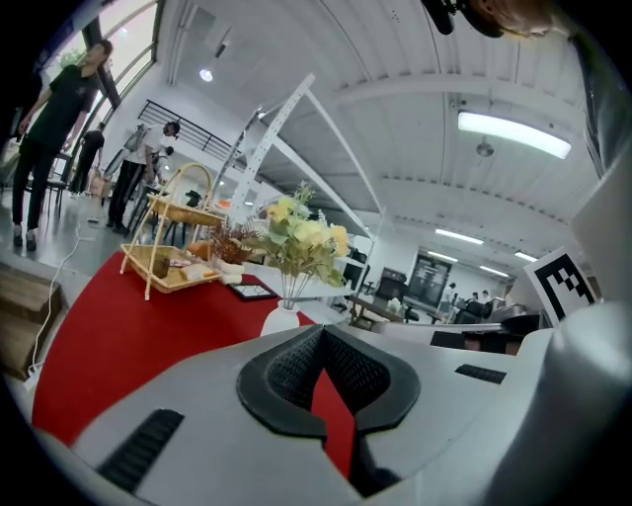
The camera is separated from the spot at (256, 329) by 31.6 centimetres.
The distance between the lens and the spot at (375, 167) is 251.1 centimetres.
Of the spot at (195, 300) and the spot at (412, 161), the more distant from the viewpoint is the spot at (412, 161).
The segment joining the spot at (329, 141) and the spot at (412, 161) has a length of 180.7 centimetres.
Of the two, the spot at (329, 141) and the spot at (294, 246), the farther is the spot at (329, 141).
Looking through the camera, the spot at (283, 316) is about 22.1 centimetres away.
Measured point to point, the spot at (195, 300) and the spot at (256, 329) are 17.3 centimetres apart.
